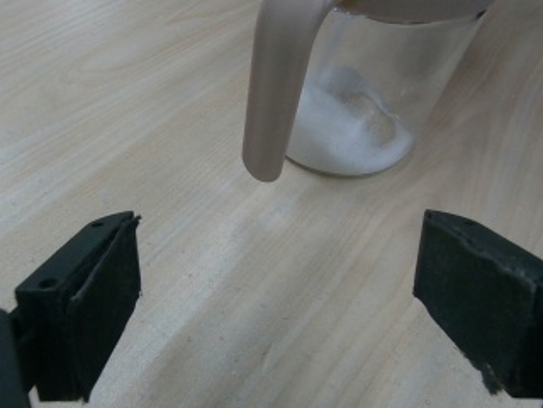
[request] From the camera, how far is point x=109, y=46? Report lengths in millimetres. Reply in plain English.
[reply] From the lens, point x=109, y=46 is about 224 millimetres away.
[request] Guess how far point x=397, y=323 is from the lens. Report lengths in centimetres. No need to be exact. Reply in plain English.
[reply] In this image, the depth of point x=397, y=323 is roughly 14 centimetres.
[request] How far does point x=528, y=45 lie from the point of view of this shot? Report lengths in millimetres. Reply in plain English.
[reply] Point x=528, y=45 has a depth from the camera of 269 millimetres.
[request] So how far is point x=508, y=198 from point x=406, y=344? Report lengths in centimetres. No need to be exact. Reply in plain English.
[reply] The 3D distance between point x=508, y=198 and point x=406, y=344 comes to 9 centimetres.
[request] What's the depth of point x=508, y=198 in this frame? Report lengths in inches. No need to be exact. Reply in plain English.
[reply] In this image, the depth of point x=508, y=198 is roughly 7 inches.
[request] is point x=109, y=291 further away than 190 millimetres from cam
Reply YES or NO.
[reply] NO.
